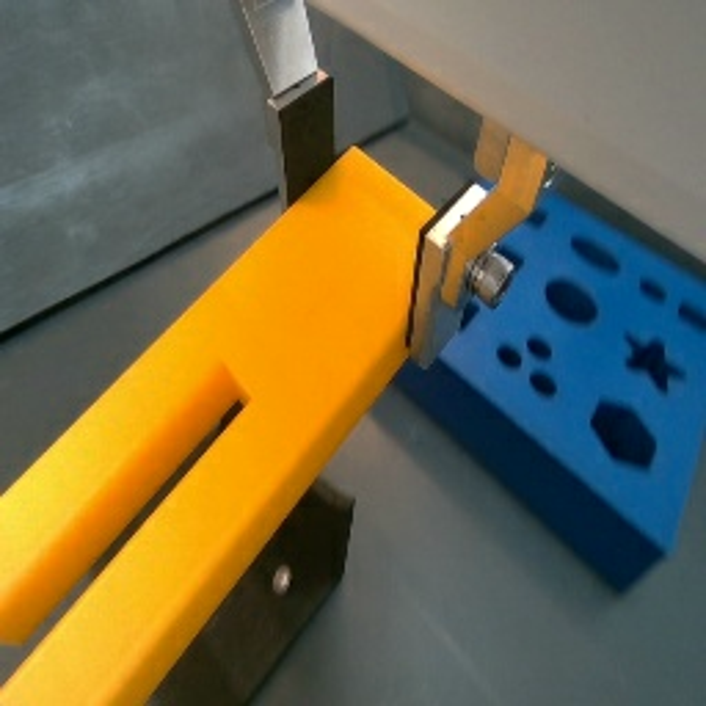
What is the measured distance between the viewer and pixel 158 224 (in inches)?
15.85

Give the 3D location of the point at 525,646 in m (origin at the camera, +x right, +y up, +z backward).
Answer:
(0.108, -0.133, -0.257)

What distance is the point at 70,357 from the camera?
0.339m

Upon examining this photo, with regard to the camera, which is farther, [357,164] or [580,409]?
[580,409]

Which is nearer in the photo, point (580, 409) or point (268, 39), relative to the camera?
point (268, 39)

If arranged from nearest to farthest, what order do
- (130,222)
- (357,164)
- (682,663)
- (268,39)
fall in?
(268,39) < (357,164) < (682,663) < (130,222)

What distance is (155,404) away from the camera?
0.109 m

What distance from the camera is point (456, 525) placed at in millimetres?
293

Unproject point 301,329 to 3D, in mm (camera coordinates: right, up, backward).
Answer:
(-12, 5, -117)

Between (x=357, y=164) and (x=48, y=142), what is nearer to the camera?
(x=357, y=164)

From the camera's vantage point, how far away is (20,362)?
332 mm

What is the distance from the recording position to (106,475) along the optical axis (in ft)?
0.334

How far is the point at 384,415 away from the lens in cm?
33.7

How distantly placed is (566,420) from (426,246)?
0.230 meters

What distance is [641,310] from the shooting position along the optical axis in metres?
0.351

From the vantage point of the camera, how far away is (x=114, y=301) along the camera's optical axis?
0.373 m

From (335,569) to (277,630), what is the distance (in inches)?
1.61

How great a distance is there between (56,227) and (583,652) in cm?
45.4

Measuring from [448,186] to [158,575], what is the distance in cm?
49.4

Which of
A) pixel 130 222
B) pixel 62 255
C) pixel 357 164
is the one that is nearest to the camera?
pixel 357 164

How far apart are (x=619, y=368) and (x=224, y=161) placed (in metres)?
0.384

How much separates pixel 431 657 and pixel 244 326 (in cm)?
20.7

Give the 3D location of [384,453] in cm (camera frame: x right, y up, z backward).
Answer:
(2.9, -5.6, -31.9)
